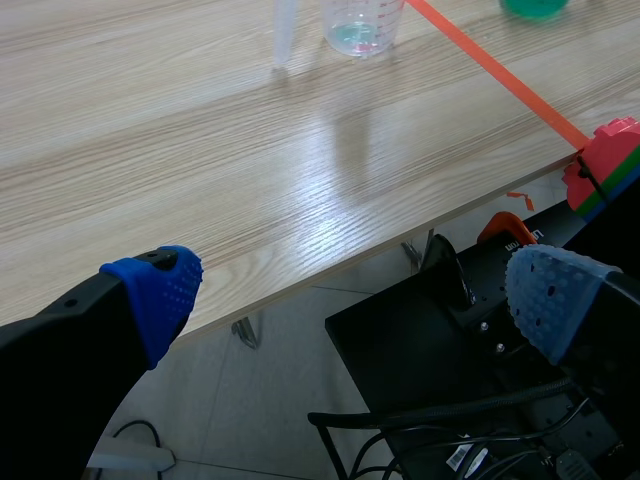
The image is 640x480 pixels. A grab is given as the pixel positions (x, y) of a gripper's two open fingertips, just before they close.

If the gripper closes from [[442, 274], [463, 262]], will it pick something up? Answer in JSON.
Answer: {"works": true}

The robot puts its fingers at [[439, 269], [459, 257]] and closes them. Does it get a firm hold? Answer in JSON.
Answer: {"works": true}

